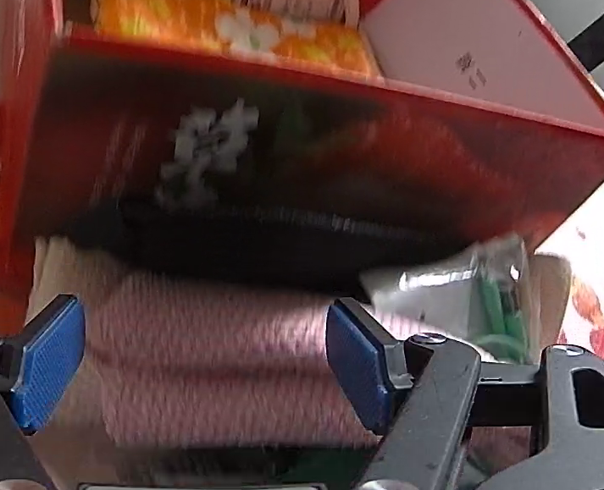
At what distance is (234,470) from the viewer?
0.697ft

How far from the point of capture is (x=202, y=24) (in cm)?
36.9

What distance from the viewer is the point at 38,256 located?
0.719ft

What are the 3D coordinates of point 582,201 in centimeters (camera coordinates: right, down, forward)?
(16.5, -2.0, 34.5)

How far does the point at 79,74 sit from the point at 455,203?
18.8 cm

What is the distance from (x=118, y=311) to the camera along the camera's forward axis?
0.646ft

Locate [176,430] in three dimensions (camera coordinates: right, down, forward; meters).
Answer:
(-0.037, 0.059, 0.189)

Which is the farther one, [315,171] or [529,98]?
[529,98]

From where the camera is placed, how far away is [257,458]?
212mm

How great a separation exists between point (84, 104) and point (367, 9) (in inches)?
13.21

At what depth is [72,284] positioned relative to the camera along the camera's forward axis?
0.696ft

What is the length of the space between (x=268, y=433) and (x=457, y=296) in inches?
4.49

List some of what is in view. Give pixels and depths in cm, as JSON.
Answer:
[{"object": "orange floral cloth", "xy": [228, 29], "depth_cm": 38.4}, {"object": "red box", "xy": [299, 164], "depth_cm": 23.5}, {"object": "pink knit", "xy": [205, 349], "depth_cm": 19.4}]

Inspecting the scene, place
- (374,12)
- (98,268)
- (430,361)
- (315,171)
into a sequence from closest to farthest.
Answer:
(430,361)
(98,268)
(315,171)
(374,12)

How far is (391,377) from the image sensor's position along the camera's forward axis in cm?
10.5

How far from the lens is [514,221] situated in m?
0.33

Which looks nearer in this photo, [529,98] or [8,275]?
[8,275]

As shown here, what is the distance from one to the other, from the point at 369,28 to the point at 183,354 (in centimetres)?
34.8
